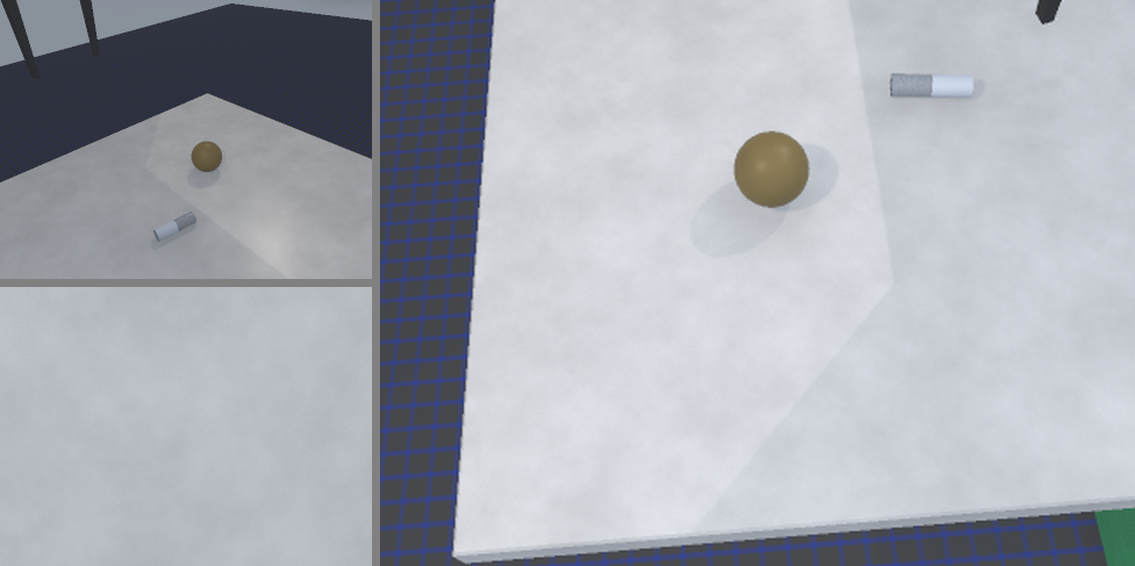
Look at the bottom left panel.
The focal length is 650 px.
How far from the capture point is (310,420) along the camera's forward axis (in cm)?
35.8

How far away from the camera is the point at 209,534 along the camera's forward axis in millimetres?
370

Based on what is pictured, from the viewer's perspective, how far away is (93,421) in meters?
0.36

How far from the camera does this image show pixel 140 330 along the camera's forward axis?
1.166ft

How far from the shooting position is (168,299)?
1.155ft

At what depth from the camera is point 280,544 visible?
1.211 feet
